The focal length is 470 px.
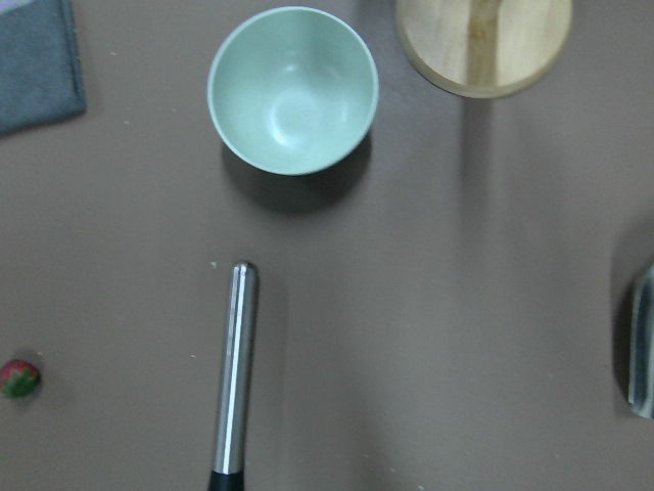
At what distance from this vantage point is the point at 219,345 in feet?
1.355

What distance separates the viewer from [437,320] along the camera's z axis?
398 mm

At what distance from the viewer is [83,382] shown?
0.423 m

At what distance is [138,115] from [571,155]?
385 millimetres

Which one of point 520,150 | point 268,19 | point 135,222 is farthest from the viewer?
point 135,222

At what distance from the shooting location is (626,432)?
14.83 inches

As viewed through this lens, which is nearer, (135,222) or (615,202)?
(615,202)

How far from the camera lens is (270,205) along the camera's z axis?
1.375 feet

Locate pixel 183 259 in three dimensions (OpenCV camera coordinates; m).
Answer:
(-0.129, 0.014, 0.423)

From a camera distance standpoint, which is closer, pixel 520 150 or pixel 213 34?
pixel 520 150

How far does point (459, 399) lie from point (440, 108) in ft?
0.811

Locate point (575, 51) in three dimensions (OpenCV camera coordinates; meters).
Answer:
(0.212, -0.165, 0.404)

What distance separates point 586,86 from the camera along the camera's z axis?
40.1cm

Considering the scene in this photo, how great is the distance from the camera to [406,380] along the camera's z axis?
1.301ft

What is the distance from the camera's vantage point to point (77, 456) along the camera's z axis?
0.418 meters

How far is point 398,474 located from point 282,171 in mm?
265

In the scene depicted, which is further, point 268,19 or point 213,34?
point 213,34

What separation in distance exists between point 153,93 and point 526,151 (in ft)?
1.108

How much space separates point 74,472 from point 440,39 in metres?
0.498

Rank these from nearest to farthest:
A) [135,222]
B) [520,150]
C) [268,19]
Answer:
[268,19], [520,150], [135,222]

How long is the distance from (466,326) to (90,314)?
33.2 cm

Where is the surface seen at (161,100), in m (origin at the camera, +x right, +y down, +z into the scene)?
(-0.154, -0.132, 0.436)

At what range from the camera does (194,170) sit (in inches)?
16.86
